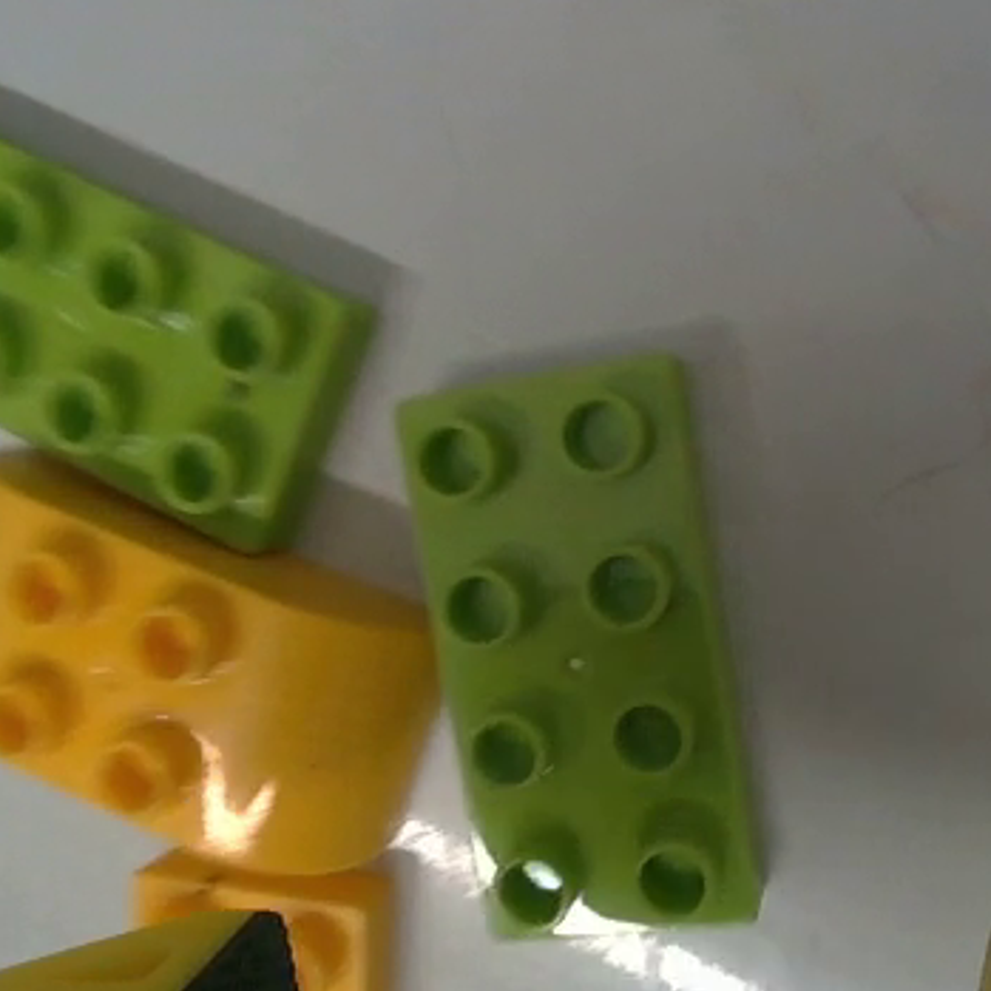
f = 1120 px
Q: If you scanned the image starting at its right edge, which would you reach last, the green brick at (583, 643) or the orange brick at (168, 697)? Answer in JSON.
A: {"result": "the orange brick"}
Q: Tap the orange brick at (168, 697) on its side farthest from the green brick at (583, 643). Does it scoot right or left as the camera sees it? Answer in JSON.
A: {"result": "right"}
